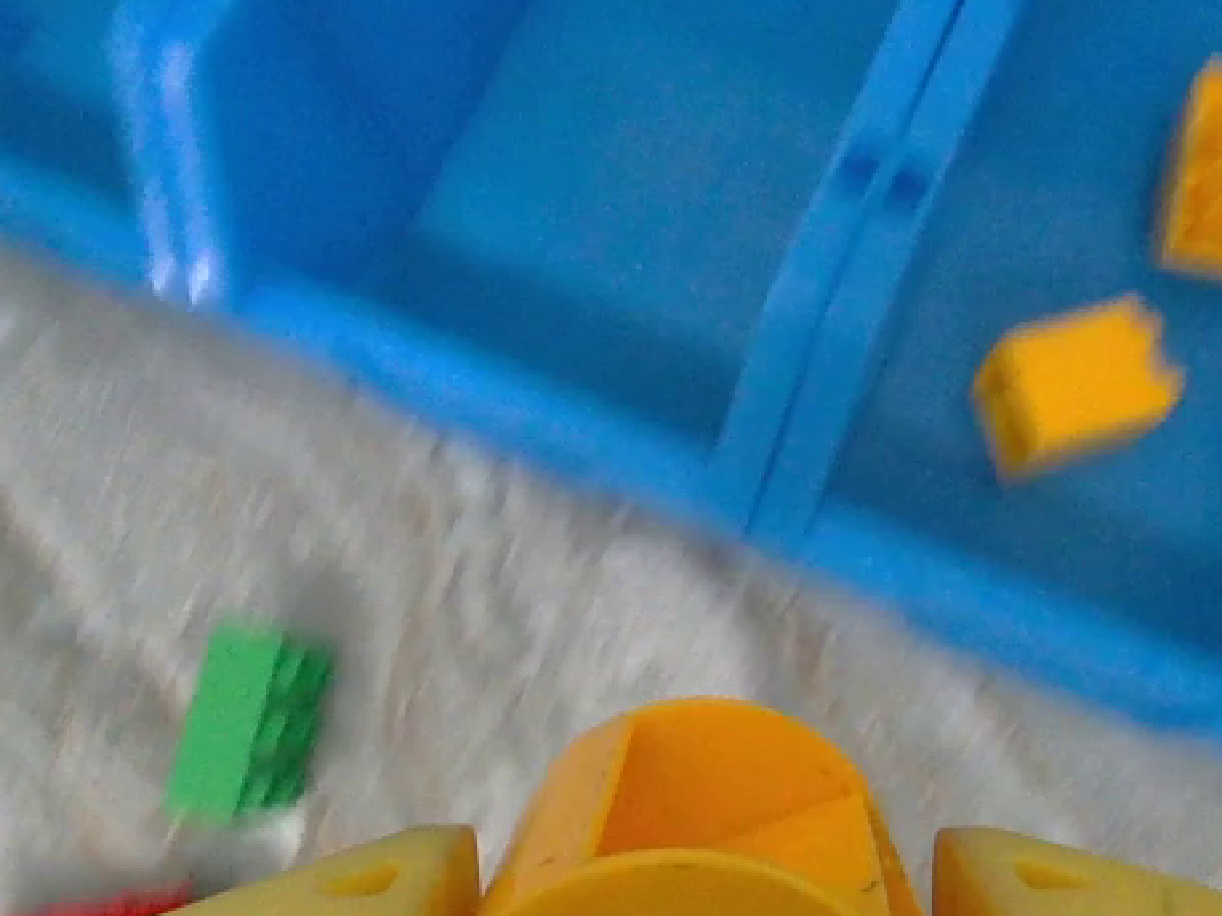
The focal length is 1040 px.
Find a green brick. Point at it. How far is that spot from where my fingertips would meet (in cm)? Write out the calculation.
Where the fingertips would meet: pixel (712, 876), depth ≈ 9.3 cm
Green brick: pixel (251, 728), depth ≈ 26.0 cm
Ahead = object depth − fingertip depth = 26.0 − 9.3 = 16.7 cm
Right of the fingertips ≈ -11.4 cm
Down from the fingertips ≈ 2.6 cm
Straight-line distance = √(ahead² + right² + down²) = √(16.7² + (-11.4)² + 2.6²) = 20.4 cm
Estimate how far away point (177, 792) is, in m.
0.257
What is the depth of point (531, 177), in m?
0.328
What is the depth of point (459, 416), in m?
0.276
